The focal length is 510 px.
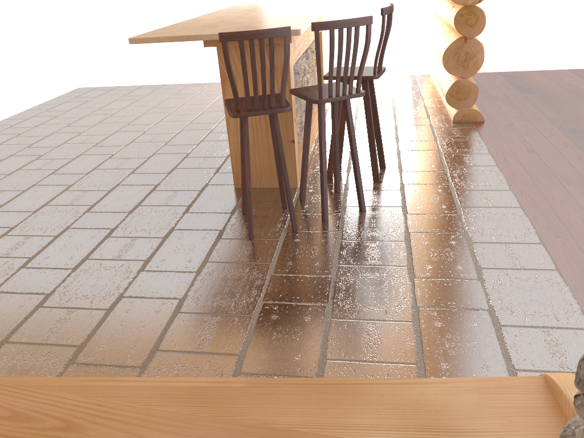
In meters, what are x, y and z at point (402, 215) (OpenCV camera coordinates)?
(0.78, -0.02, 3.56)

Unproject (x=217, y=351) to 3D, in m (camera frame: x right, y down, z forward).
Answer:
(-0.36, 0.63, 2.42)

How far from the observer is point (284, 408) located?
182 centimetres

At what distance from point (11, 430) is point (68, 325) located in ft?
3.93

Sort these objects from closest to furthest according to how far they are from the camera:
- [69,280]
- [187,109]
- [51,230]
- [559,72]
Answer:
1. [69,280]
2. [51,230]
3. [187,109]
4. [559,72]

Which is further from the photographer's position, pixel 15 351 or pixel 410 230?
pixel 410 230

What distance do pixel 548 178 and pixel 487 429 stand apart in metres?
2.86

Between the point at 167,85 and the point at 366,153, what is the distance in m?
4.81

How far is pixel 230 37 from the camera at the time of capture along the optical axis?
279 centimetres

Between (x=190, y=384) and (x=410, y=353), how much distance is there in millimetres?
1004

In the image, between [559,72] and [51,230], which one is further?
[559,72]

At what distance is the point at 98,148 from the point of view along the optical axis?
5477 mm

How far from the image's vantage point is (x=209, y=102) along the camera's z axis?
7089 mm

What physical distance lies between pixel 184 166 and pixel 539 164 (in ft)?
10.3

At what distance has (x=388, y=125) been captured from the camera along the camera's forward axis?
5537 mm

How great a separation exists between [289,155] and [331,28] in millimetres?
1234

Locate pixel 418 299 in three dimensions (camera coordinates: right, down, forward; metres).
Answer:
(0.67, 0.42, 2.68)

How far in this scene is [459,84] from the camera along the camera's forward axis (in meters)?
5.28

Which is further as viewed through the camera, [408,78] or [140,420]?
[408,78]

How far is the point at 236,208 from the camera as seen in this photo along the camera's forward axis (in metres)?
3.86

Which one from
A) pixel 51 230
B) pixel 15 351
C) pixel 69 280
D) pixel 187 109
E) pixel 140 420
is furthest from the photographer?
pixel 187 109

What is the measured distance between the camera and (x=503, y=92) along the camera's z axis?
6.48m

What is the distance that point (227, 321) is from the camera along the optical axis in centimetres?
261
